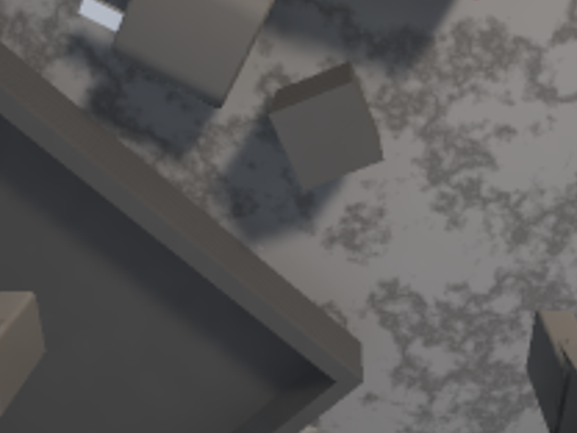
Q1. Estimate how far the spot at (375,406) lies from the charger located at (184,18) in the physical scene.
A1. 19.5 cm

Q2. Estimate how far the cube located at (325,126) lies from the tray located at (6,215) in the physical scene.
A2. 13.8 cm

Q3. Estimate how far the spot at (267,298) lies from the spot at (84,140) in the physical scene.
A3. 8.9 cm

Q4. Estimate how far the spot at (475,4) lies from the spot at (348,1) in the physical scene.
A4. 4.5 cm

